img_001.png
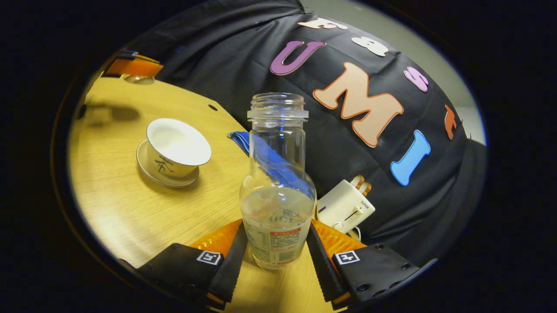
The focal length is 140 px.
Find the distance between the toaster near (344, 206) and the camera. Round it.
14 inches
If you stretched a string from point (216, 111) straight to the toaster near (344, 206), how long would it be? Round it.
28 inches
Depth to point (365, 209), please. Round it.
13 inches
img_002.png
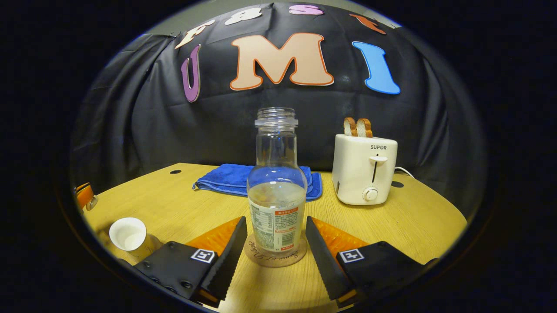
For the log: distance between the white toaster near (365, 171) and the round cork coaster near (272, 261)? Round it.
9 inches
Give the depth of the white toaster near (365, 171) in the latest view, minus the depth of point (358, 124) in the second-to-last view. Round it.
-11 inches
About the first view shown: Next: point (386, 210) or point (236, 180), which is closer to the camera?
point (236, 180)
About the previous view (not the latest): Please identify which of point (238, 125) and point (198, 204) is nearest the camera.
point (198, 204)
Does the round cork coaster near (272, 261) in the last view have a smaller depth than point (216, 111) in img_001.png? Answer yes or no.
yes
